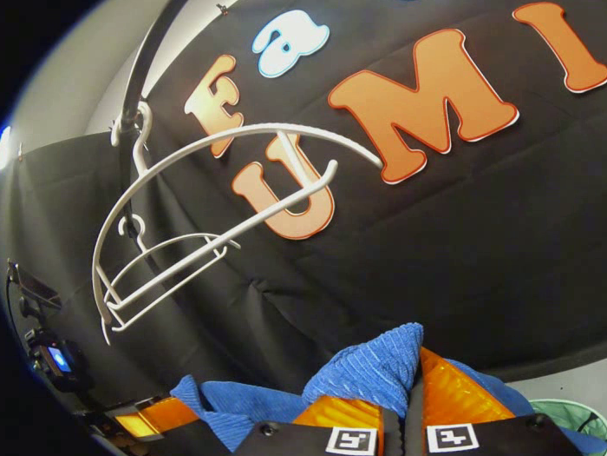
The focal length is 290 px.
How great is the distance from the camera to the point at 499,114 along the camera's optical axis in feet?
1.43

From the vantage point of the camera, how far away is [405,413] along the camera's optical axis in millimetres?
76

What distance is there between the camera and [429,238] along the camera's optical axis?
638 millimetres

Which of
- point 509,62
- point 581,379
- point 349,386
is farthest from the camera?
point 581,379

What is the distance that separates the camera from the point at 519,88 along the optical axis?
1.270 feet

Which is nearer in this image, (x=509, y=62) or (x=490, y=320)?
(x=509, y=62)

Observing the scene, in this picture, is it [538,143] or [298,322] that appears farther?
[298,322]

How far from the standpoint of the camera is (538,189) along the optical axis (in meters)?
0.45

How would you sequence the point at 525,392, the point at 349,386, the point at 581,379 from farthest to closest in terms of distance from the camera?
the point at 525,392
the point at 581,379
the point at 349,386

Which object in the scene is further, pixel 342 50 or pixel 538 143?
pixel 342 50

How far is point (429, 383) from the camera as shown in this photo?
0.09 meters

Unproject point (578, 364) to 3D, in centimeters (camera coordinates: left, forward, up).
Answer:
(-105.9, 58.0, -68.3)

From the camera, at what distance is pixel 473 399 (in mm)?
72

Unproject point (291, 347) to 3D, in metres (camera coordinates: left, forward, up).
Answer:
(0.069, 0.898, -0.466)

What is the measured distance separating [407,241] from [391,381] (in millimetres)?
626

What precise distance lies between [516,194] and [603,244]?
12.42 inches

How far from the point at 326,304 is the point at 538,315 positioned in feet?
2.30

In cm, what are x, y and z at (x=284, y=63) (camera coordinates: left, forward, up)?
(9.4, 65.0, 50.2)

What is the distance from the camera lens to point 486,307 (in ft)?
2.12

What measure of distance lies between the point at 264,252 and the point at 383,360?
0.82 meters

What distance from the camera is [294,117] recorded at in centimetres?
67.8

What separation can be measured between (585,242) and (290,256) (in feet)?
2.83

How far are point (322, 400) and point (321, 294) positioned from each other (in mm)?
831
